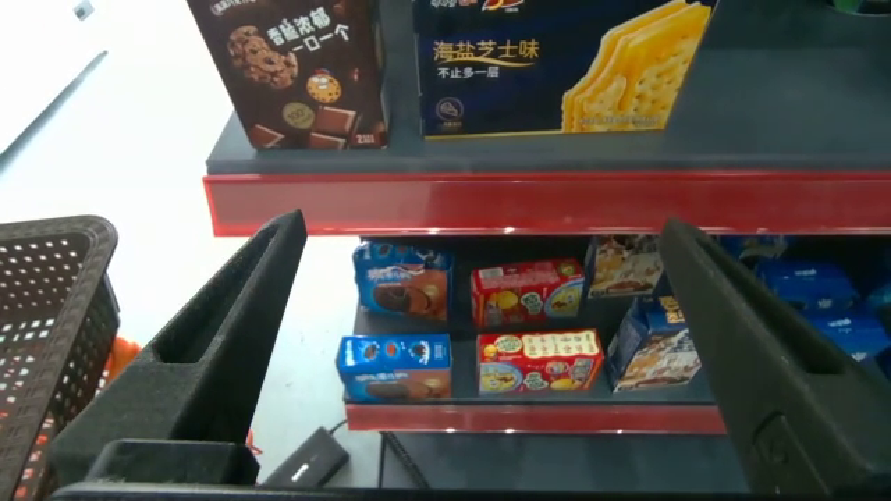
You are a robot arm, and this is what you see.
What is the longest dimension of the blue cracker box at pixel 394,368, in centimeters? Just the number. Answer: 13.1
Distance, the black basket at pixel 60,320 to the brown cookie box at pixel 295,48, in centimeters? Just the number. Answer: 22.5
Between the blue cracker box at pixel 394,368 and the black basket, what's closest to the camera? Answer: black basket
